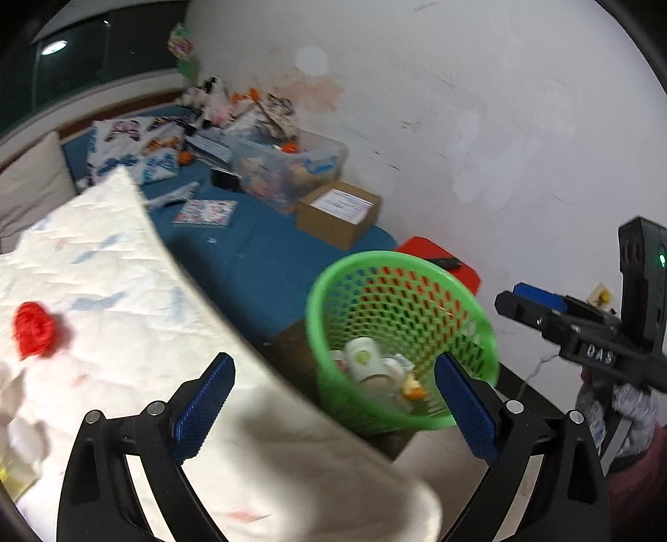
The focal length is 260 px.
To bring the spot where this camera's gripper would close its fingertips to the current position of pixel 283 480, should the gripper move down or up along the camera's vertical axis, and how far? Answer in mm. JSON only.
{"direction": "down", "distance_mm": 103}

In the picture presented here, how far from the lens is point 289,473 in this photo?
144 millimetres

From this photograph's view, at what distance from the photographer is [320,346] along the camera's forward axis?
0.259 meters

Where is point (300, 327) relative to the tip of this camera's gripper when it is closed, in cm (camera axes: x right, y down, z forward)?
(-7.3, 6.3, 44.6)

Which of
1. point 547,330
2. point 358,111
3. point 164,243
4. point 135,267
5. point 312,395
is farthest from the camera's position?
point 358,111

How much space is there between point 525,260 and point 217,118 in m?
1.544

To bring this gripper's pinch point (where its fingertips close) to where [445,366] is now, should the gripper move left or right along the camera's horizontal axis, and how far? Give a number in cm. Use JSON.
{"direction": "right", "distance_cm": 4.9}

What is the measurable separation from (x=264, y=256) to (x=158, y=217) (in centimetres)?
48.7

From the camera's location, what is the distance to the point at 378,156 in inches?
33.47

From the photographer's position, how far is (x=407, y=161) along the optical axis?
790 mm

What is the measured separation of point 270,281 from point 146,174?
3.223ft

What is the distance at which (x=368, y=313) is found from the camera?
46.8cm

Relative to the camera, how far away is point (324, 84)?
0.808 m

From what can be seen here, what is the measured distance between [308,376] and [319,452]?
34.6 centimetres

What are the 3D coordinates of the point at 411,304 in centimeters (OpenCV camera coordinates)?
(14.0, 3.6, 44.2)

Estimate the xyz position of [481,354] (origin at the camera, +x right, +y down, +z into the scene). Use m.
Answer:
(0.215, 0.101, 0.316)

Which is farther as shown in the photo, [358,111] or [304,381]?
[358,111]

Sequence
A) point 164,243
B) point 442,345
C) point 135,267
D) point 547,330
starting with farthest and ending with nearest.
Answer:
point 164,243 > point 442,345 > point 135,267 > point 547,330

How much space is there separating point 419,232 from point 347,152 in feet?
1.380

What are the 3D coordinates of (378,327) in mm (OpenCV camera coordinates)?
(90, 85, 494)

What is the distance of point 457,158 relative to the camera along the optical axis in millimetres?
675

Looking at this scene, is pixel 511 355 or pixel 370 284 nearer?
pixel 370 284

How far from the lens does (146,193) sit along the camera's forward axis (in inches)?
35.57

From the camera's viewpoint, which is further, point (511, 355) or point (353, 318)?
point (511, 355)

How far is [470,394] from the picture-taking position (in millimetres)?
77

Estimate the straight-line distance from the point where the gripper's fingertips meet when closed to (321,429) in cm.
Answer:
8.6

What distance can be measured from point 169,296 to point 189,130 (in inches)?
56.98
